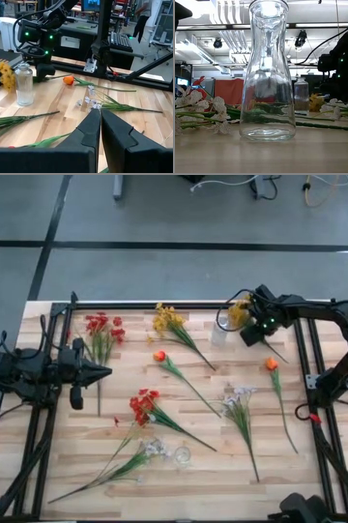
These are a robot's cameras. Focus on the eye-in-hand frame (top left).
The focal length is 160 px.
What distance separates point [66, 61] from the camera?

87.9 cm

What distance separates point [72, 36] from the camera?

104.8 cm

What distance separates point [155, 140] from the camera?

45.6 cm

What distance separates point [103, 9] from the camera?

60.6 cm

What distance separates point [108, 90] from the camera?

67.6 cm

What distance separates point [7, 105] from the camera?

49.5 cm

